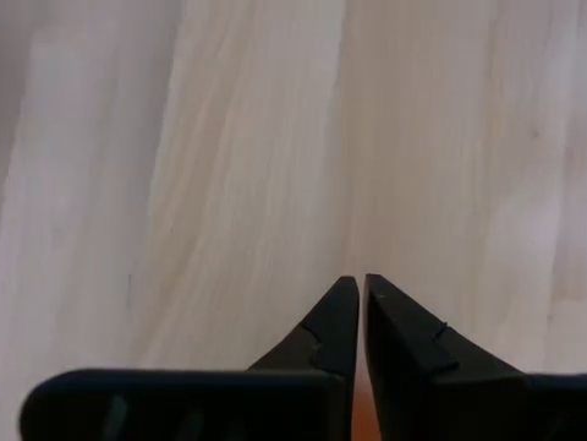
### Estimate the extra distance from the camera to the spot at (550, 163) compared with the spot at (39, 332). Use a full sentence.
Taking the spot at (39, 332) as the reference, the spot at (550, 163) is farther away by 5.4 centimeters.

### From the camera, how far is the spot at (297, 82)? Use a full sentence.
The camera is separated from the spot at (297, 82) by 22.6 centimeters.

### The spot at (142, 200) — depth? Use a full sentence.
The spot at (142, 200) sits 25.3 centimeters from the camera.

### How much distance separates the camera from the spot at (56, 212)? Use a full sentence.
From the viewpoint of this photo, the spot at (56, 212) is 24.7 centimeters away.

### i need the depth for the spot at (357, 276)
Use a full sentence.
Along the camera's viewing axis, the spot at (357, 276) is 22.8 centimeters out.

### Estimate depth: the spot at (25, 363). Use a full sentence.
The distance between the lens and the spot at (25, 363) is 24.1 centimeters.

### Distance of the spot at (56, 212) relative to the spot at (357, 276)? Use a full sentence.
The straight-line distance between the spot at (357, 276) and the spot at (56, 212) is 18.3 centimeters.

